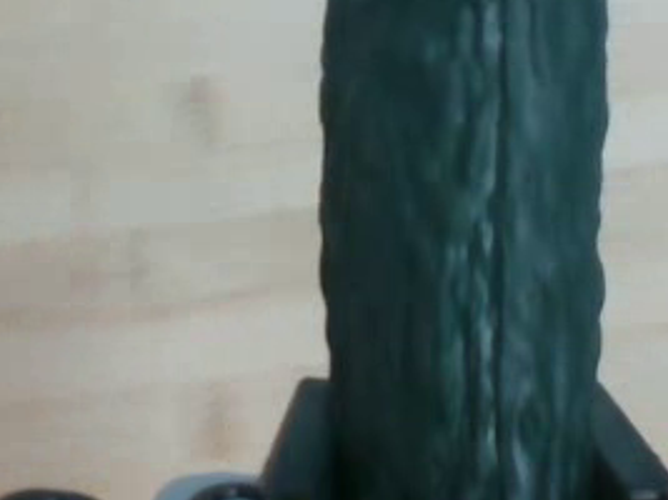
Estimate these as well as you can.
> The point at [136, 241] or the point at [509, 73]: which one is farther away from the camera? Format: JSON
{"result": "point at [136, 241]"}
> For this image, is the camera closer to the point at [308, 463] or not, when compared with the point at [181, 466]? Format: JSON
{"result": true}
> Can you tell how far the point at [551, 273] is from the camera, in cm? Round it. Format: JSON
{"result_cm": 15}
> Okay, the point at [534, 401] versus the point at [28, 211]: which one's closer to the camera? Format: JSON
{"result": "point at [534, 401]"}
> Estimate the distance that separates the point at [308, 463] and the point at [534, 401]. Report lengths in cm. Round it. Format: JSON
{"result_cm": 2}
